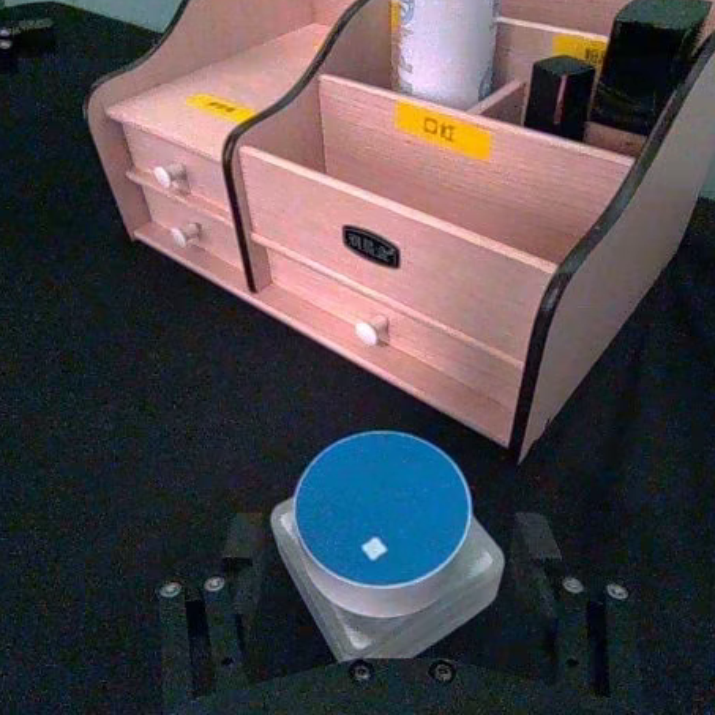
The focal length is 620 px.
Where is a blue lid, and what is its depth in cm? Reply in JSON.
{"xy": [382, 505], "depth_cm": 18.4}
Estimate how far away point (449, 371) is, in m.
0.284
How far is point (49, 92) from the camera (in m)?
0.579
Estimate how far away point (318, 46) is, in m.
0.398
